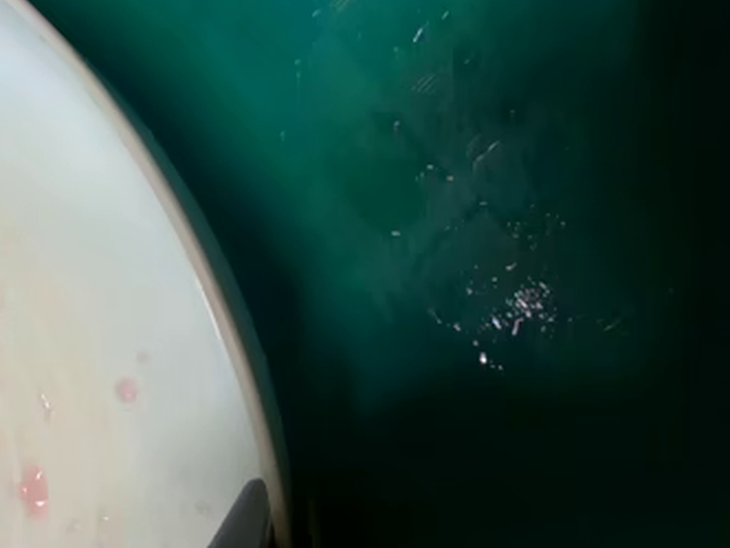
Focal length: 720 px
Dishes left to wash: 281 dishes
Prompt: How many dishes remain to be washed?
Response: There are 281 dishes left to wash.

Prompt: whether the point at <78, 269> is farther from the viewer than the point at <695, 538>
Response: Yes

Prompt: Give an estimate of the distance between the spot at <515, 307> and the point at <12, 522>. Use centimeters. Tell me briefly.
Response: Best guess: 8.9 centimeters.

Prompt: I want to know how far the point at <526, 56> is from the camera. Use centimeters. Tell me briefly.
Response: Roughly 8.3 centimeters.

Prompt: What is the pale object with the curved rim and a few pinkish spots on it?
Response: A white plate or dish

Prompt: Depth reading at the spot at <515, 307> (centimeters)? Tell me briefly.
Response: Around 8.8 centimeters.

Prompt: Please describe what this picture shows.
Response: The picture shows part of a pale, round dish with wet, pinkish spots on the left, beside a dark green surface with scattered bright glints, with a dark tip visible at the bottom edge.

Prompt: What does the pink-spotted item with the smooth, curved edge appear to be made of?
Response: It appears to be made of a smooth, glossy material such as glazed ceramic.

